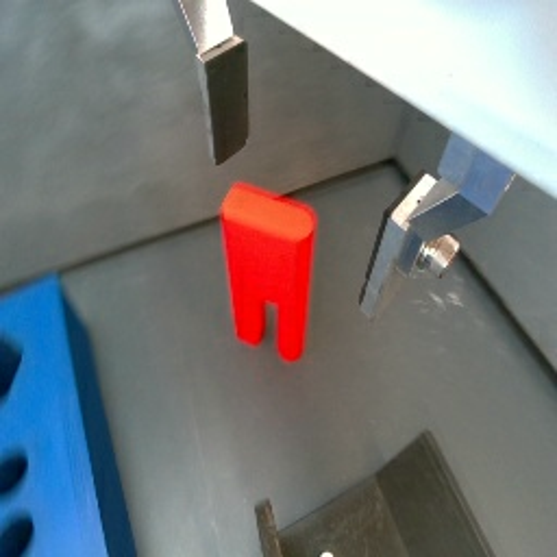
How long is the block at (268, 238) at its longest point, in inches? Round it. 4
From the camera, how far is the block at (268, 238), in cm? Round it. 19
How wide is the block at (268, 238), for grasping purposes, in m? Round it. 0.05
